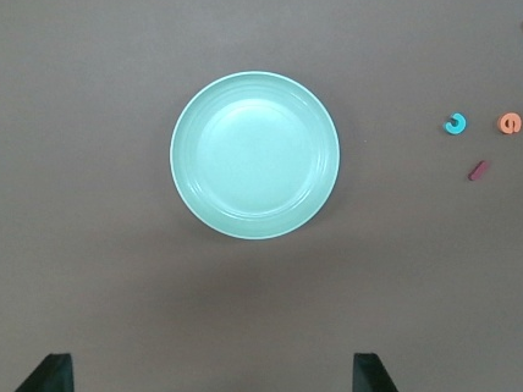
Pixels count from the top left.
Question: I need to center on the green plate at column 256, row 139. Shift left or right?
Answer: right

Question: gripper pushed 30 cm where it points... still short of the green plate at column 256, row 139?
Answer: yep

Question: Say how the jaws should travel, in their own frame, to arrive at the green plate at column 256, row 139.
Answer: right by 2.3 cm, up by 8.0 cm and forward by 41.5 cm

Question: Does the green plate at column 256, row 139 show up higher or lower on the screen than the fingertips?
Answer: higher

